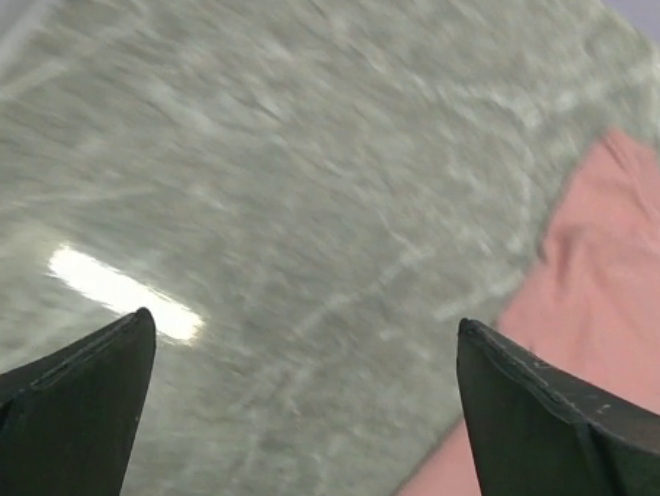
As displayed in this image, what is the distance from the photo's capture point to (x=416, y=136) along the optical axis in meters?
0.412

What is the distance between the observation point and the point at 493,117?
0.440 metres

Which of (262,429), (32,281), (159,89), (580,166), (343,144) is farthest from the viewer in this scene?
(580,166)

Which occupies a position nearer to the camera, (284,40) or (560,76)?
(284,40)

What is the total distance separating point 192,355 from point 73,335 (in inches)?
2.59

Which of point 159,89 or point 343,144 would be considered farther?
point 343,144

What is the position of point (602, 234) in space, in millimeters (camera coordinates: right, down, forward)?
(215, -10, 448)

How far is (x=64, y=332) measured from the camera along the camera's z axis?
309mm

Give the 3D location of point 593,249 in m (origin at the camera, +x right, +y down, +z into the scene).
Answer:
(0.204, 0.001, 0.439)

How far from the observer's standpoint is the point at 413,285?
15.18 inches

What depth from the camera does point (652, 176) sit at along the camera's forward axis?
48.3 cm

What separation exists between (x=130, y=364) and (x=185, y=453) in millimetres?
209

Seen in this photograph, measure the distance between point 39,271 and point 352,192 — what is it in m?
0.197

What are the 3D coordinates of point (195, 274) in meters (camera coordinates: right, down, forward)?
(-0.080, 0.016, 0.339)

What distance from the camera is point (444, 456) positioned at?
1.193ft

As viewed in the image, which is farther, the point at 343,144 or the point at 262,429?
the point at 343,144

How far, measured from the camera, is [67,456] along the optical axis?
0.328ft

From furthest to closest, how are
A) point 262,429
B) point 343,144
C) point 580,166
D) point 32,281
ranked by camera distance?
1. point 580,166
2. point 343,144
3. point 262,429
4. point 32,281

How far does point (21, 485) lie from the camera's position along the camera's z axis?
0.085 m

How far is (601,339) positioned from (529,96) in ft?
0.646

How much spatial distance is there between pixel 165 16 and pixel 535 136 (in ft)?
0.942

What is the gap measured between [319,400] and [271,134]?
0.173 meters

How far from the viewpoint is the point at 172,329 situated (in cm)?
32.8
